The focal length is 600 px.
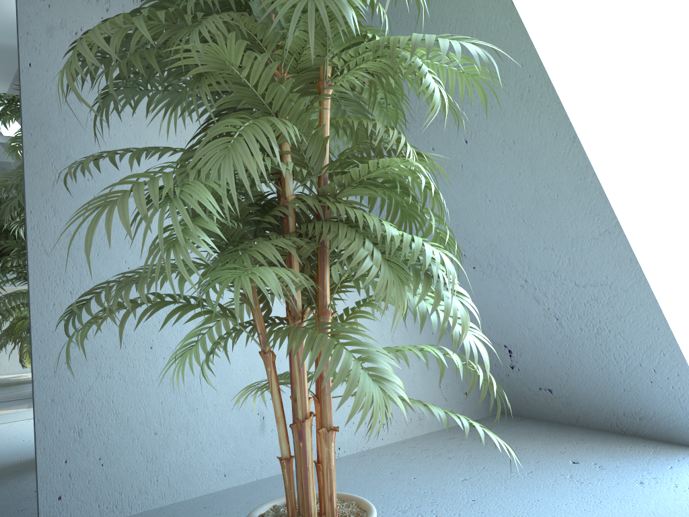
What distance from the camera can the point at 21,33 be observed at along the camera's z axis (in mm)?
1970

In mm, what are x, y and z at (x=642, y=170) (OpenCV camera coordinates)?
(1031, -304, 2065)

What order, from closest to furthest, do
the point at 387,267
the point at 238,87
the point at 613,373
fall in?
the point at 387,267, the point at 238,87, the point at 613,373

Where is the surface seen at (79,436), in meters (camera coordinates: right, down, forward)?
(-0.88, 0.59, 1.99)

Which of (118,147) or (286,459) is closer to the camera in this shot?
(286,459)

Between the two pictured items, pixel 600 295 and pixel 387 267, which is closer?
pixel 387 267

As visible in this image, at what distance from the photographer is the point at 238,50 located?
106cm

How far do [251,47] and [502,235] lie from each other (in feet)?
4.71

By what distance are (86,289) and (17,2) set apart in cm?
97

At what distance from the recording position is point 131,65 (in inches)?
46.4

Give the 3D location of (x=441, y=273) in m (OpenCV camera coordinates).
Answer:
(0.19, 0.03, 1.14)

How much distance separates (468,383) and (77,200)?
206cm

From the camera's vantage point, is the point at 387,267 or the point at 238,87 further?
the point at 238,87

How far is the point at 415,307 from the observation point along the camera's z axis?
1088 millimetres

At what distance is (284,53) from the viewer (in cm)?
121

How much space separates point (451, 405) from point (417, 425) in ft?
0.79

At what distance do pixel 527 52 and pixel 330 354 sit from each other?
1.21 meters

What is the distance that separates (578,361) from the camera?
2.54 m

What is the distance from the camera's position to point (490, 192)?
7.33ft

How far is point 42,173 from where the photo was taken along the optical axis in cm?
197

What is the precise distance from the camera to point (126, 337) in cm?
210

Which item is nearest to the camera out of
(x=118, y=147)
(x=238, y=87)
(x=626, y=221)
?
(x=238, y=87)

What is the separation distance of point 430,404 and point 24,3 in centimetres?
185
